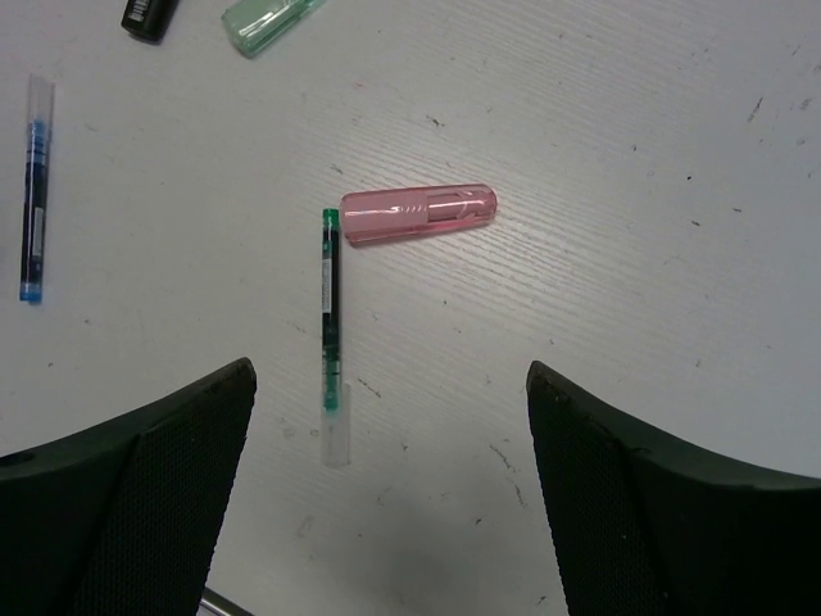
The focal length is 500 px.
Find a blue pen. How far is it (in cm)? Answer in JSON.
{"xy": [41, 90], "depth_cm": 31.7}
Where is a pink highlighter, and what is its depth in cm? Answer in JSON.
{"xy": [380, 214], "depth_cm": 27.4}
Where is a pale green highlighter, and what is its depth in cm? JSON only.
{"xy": [254, 25], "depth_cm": 29.3}
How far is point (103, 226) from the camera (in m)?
0.31
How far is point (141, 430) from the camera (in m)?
0.09
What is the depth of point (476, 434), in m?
0.27
